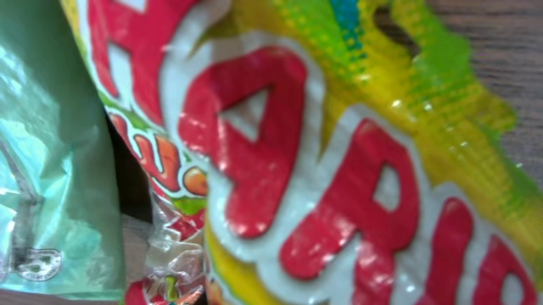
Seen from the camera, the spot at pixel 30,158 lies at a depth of 8.1 centimetres.
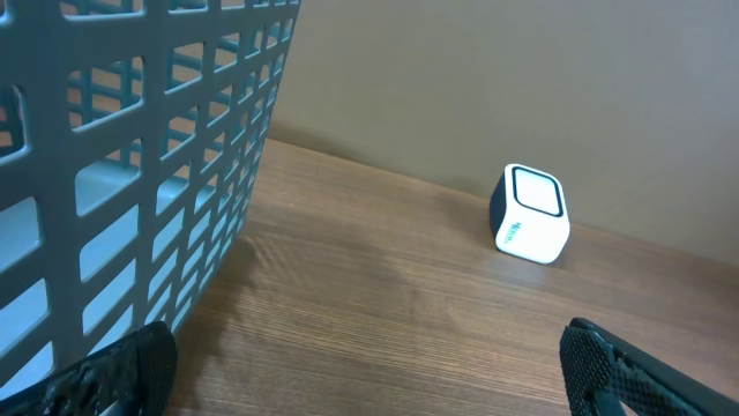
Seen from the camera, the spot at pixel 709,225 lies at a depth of 66.1 centimetres.
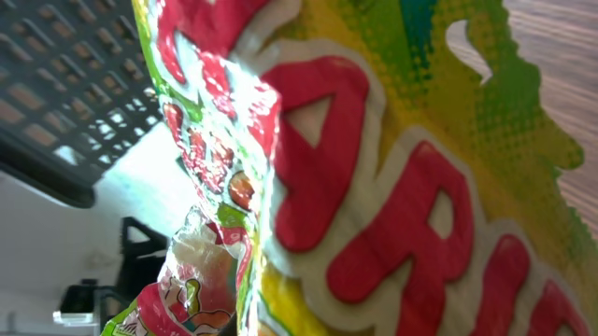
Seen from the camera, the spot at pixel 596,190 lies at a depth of 12.6 centimetres.
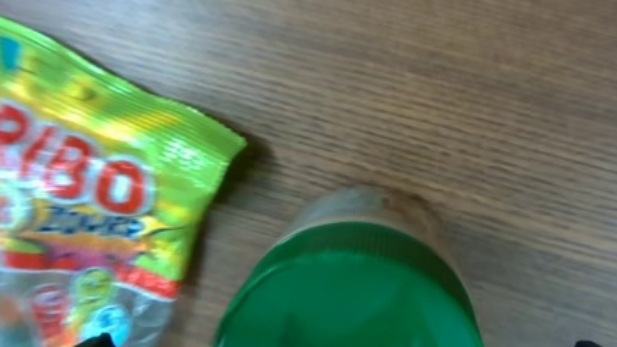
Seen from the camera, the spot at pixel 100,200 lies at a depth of 18.0 centimetres.
